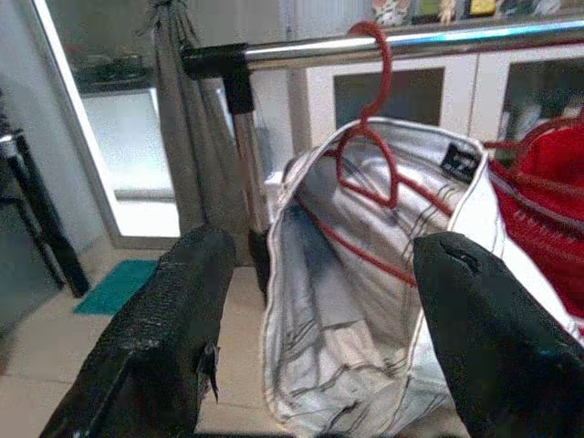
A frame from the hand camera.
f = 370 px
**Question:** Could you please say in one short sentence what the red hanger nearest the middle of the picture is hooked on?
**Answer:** The red hanger is hooked on the shiny metal rail.

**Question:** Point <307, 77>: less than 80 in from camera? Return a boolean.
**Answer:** true

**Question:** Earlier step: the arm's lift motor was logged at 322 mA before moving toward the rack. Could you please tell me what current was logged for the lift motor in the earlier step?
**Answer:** The lift motor was logged at 322 mA.

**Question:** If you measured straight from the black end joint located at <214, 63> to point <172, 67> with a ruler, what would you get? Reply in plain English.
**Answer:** approx 38.0 in

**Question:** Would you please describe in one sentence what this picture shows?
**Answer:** Two black gripper fingers reach toward a white striped cloth item on a red hanger on a metal rack, with a grey curtain, a green mat and white cabinets in the background.

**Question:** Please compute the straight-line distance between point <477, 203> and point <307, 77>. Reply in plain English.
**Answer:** I'd say 26.9 in.

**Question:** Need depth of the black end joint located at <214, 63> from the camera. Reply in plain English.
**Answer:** Roughly 11.6 in from the viewpoint.

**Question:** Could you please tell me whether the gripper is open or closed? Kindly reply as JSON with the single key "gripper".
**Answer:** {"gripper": "open"}

